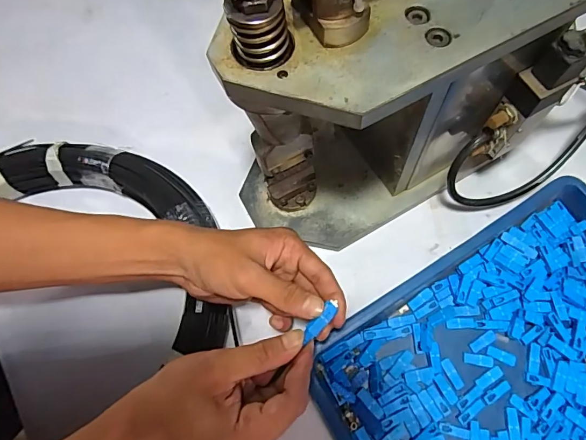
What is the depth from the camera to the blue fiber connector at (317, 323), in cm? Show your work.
Edge pixels: (337, 302), (302, 342)
True size across the view ≈ 3.8 cm
Size in pixels = √((337 − 302)² + (342 − 302)²) = 53 px
Focal length ≈ 410 px
Depth = focal length × true size / size in pixels = 410 × 3.8 / 53 = 29.4 cm
